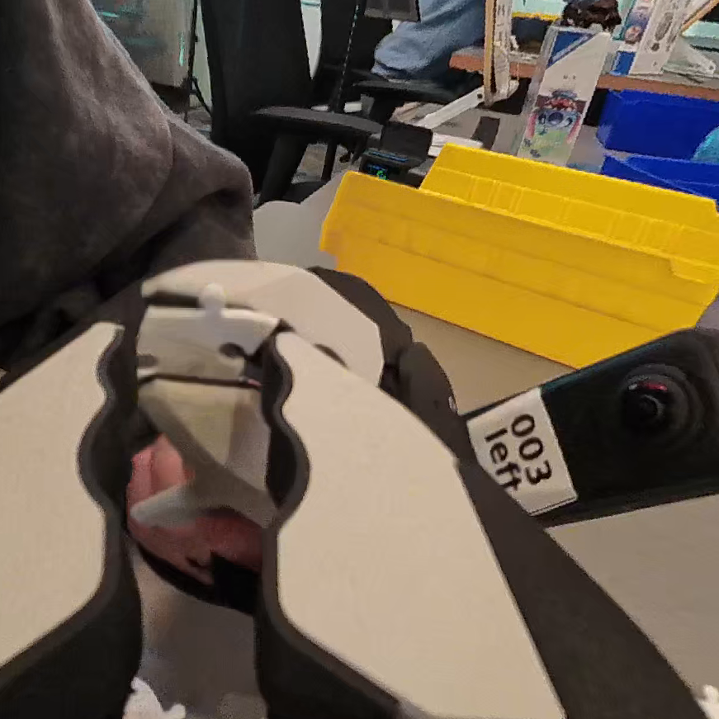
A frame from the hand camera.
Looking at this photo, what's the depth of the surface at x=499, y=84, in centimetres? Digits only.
121.4
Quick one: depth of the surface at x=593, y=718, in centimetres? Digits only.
6.8
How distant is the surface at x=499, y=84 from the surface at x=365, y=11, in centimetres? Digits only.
87.2
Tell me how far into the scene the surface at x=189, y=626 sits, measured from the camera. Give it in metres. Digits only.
0.266
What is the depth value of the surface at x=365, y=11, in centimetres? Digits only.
190.5
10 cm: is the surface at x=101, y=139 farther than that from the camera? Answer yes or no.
yes
